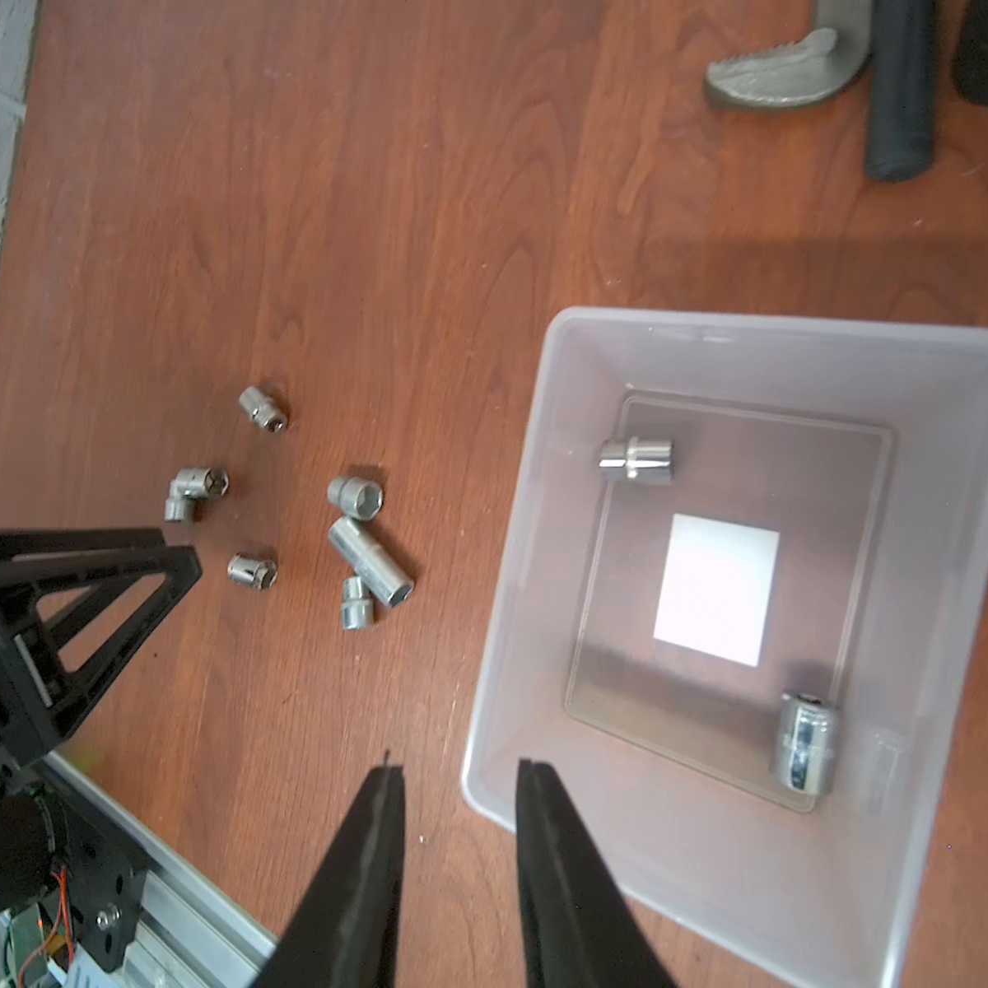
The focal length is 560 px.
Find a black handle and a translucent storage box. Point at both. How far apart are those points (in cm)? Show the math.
Black handle: pixel (903, 103), depth: about 18.0 cm
Translucent storage box: pixel (967, 359), depth: about 12.7 cm
Gap in the image plane: about 9.4 cm
Depth gap = 18.0 - 12.7 = 5.3 cm
Distance = sqrt(gap in the image plane^2 + depth gap^2) = sqrt(9.4^2 + 5.3^2) = 10.8 cm
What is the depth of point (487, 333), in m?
0.258
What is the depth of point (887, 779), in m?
0.138
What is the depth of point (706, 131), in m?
0.221
